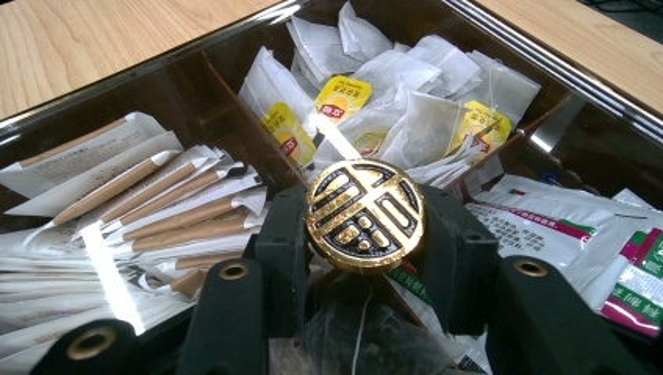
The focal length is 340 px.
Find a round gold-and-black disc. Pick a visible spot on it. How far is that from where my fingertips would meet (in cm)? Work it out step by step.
Where the fingertips would meet: pixel (357, 207), depth ~ 11.2 cm
Round gold-and-black disc: pixel (365, 213), depth ~ 8.7 cm
Forward = object depth - fingertip depth = 8.7 - 11.2 = -2.5 cm
Right of the fingertips ~ 0.0 cm
Down from the fingertips ~ 0.0 cm
Straight-line distance = sqrt(forward**2 + right**2 + down**2) = sqrt((-2.5)**2 + 0.0**2 + 0.0**2) = 2.5 cm
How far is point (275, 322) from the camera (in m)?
0.072
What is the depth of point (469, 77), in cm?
16.4
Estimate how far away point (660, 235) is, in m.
0.124
